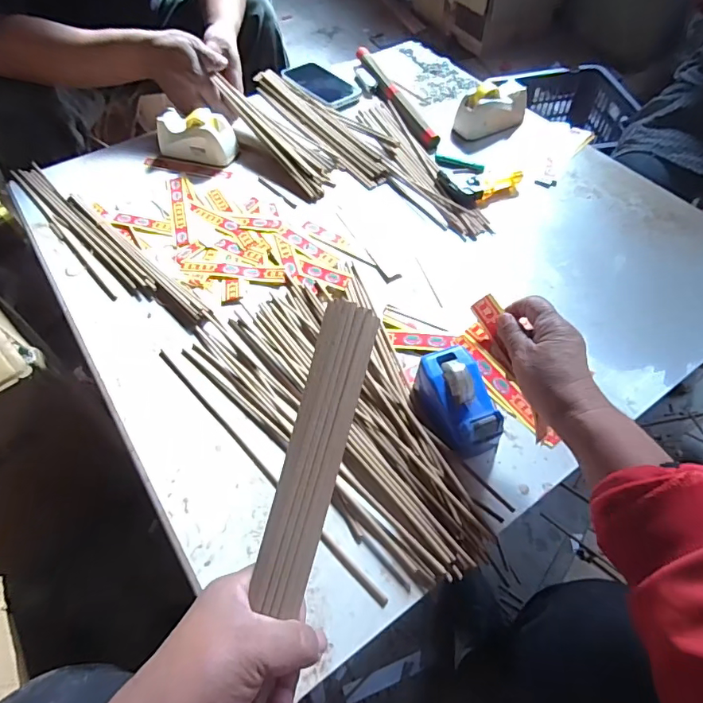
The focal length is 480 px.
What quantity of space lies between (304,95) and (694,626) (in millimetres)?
835

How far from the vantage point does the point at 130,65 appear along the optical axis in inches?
30.00

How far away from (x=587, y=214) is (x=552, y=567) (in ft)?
1.866

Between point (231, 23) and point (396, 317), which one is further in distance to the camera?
point (231, 23)

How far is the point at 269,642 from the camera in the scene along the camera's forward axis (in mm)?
245

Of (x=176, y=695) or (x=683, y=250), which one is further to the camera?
(x=683, y=250)

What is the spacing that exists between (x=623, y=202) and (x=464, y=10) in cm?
144.3

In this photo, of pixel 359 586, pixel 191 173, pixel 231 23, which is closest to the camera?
pixel 359 586

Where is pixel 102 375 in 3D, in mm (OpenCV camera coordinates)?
(-272, 27, 524)

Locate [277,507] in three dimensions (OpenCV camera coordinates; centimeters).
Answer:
(-4.3, 9.1, 27.9)

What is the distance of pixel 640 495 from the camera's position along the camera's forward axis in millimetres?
303

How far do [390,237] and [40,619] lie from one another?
808 mm

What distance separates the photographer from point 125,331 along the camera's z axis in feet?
1.830

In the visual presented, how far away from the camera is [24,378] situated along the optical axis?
1.912 ft

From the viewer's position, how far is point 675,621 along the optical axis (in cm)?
26.8

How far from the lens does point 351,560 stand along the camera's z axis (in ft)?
1.377

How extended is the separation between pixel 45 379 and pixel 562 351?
607mm

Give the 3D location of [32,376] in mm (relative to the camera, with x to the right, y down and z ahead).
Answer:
(-395, 31, 592)

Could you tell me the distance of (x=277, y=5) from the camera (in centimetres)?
198.7

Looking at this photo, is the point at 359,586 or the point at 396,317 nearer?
the point at 359,586

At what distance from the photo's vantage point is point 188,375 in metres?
0.524

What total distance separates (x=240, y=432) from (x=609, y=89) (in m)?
1.254

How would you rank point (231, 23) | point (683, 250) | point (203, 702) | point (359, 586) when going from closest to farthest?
1. point (203, 702)
2. point (359, 586)
3. point (683, 250)
4. point (231, 23)
